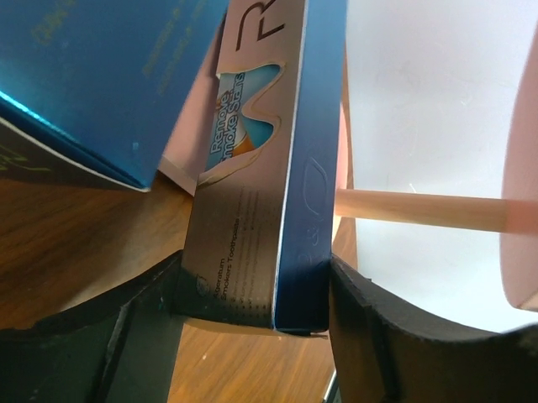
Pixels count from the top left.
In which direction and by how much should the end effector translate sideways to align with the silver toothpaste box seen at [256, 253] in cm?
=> right 0.2
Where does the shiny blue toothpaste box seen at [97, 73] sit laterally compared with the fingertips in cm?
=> left 2.4
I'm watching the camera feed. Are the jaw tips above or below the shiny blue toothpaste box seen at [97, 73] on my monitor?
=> below
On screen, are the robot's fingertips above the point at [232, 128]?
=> no
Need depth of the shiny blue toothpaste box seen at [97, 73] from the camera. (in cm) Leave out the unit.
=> 5.9
